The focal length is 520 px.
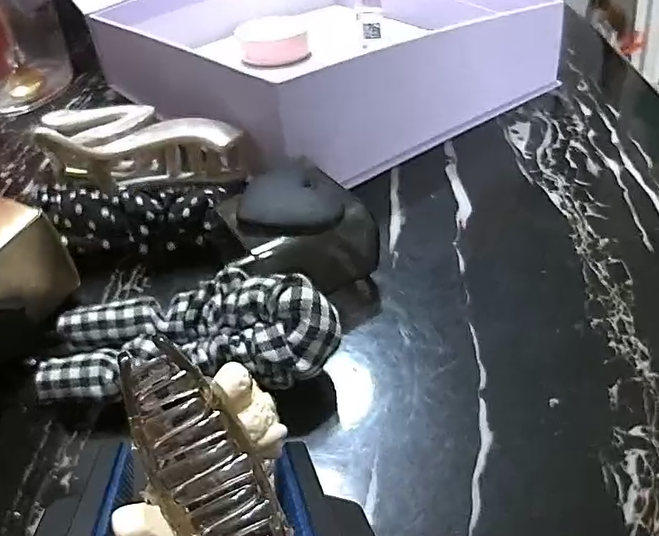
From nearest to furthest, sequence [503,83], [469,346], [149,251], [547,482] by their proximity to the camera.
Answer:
[547,482] → [469,346] → [149,251] → [503,83]

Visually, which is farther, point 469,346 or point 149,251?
point 149,251

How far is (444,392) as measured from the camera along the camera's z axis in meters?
0.15

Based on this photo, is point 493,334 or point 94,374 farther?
point 493,334

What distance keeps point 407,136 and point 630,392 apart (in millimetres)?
143

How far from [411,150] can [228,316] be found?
0.445 ft

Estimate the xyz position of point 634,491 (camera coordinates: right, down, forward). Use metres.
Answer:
(0.094, 0.060, 0.124)

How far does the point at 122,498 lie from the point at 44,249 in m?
0.10

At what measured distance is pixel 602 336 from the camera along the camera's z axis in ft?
0.54

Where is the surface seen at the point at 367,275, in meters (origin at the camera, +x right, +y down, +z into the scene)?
(0.014, 0.002, 0.187)

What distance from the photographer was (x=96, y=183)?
0.20m

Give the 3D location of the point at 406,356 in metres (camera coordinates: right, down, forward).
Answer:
(0.025, 0.027, 0.162)

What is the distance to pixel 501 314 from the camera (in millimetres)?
173

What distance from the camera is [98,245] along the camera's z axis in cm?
18.8

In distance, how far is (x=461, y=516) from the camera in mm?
124

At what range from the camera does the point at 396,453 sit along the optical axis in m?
0.14

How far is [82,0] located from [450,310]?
1.043 feet

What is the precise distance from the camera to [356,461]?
0.448ft

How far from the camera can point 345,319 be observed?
173 mm

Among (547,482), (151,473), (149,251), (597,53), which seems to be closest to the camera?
(151,473)

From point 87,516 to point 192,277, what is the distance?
0.12 m

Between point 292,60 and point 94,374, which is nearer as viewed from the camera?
point 94,374

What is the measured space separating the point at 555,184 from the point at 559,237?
0.123ft
